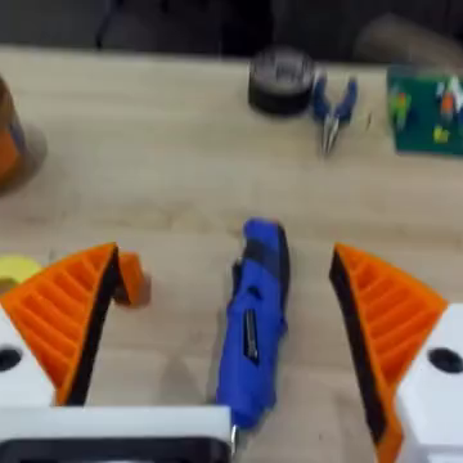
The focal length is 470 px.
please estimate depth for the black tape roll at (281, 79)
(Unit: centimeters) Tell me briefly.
I'd estimate 60.4 cm.
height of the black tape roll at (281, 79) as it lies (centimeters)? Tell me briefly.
It stands 4.6 cm high.
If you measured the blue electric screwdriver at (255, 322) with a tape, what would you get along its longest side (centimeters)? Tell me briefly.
Roughly 19.8 cm at its longest.
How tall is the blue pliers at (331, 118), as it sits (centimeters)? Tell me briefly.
Its top is 2.1 cm up.
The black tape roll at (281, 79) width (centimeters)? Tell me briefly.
Probably around 8.0 cm.
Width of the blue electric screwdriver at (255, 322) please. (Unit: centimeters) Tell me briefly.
5.3 cm wide.
